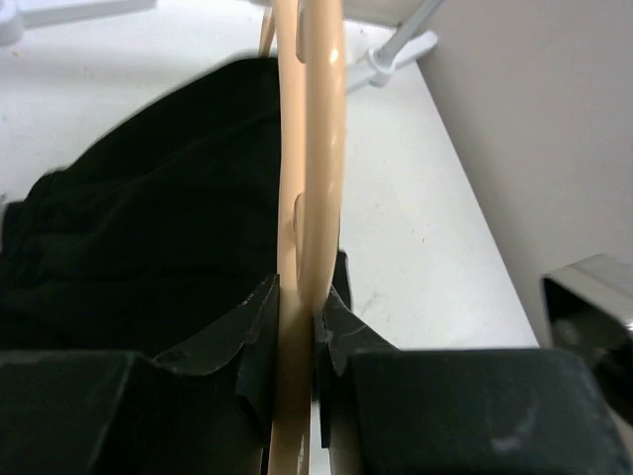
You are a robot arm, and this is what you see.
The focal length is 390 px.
1. Camera-to-point at [520, 257] range? Answer in centimeters. Tell me briefly.
Around 65.3 cm.
2. How distant is the point at [24, 78] from the point at [485, 210]? Answer in centimeters. Tell me briefly.
It's about 65.8 cm.
3. What is the distance between the point at [67, 35] and the point at [459, 140], measured point to point? Answer in centimeters. Tell me briefly.
Roughly 59.9 cm.
4. Which is more close to camera, the point at [24, 78] or the point at [459, 140]? Tell me briefly.
Should be the point at [24, 78].
5. Please compare the point at [342, 234] and the point at [485, 210] and say which is nearer to the camera. Tell me briefly.
I'd say the point at [342, 234].
